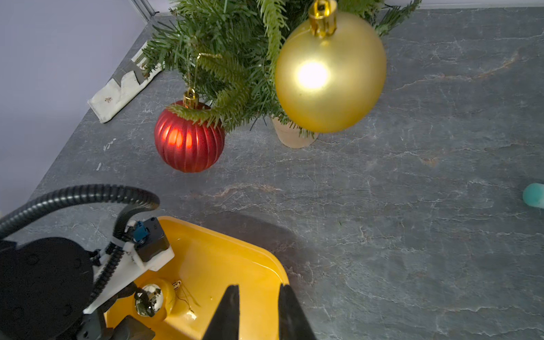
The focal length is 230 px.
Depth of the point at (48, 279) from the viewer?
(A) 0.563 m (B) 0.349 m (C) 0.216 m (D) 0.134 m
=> (D) 0.134 m
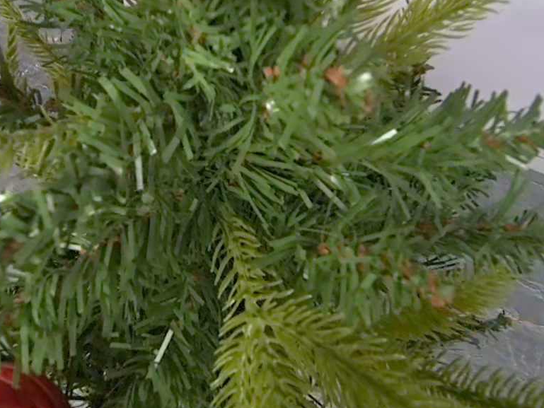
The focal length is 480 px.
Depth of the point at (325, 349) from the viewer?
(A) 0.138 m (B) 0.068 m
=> (A) 0.138 m
